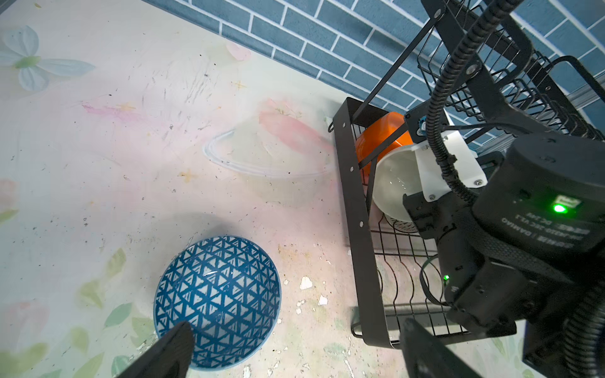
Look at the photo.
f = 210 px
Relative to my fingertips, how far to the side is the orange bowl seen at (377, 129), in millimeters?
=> 150 mm right or so.
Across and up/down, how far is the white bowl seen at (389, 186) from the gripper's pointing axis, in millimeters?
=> Go 141 mm right and 36 mm down.
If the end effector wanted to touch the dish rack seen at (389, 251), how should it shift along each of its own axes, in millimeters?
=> Go 178 mm right, 171 mm down and 256 mm forward.
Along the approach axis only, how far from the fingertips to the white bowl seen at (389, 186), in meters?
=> Around 0.230 m to go.
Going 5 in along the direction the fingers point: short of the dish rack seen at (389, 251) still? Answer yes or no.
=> yes
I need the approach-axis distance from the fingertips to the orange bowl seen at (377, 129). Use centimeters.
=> About 34.2 cm, forward only.
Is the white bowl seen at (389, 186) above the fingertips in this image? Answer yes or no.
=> Yes.
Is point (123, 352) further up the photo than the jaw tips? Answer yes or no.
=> No.
